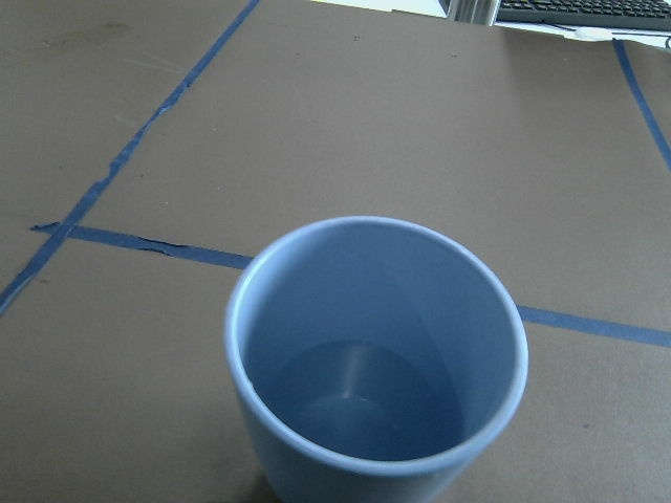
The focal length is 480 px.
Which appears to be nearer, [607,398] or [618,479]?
[618,479]

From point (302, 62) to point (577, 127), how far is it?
0.813 ft

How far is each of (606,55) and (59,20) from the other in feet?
1.834

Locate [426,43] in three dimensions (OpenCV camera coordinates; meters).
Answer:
(0.092, -0.212, 0.497)

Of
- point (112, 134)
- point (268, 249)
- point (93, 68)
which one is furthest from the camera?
point (93, 68)

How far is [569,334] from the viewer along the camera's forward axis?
0.260 meters

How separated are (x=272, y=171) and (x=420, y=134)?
12.5cm

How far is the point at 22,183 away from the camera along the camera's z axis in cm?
30.8

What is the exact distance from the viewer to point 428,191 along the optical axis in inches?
13.17

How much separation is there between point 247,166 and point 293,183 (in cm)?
3.7

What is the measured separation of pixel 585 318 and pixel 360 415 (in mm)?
145

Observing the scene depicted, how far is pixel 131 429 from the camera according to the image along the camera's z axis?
0.208m

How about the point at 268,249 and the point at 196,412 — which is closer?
the point at 268,249

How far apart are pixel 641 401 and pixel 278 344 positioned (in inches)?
7.25

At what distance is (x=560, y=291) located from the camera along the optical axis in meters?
0.281

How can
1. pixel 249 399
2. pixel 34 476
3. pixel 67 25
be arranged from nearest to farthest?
pixel 249 399, pixel 34 476, pixel 67 25

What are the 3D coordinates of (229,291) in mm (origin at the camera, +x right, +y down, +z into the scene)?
(-58, 23, 263)

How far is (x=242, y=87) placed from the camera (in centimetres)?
41.1

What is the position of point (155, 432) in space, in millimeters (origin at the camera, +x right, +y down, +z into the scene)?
(-78, 78, 208)

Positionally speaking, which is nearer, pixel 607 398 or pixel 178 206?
pixel 607 398

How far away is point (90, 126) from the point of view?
14.05 inches

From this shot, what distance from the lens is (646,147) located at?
1.293ft

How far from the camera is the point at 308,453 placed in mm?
101
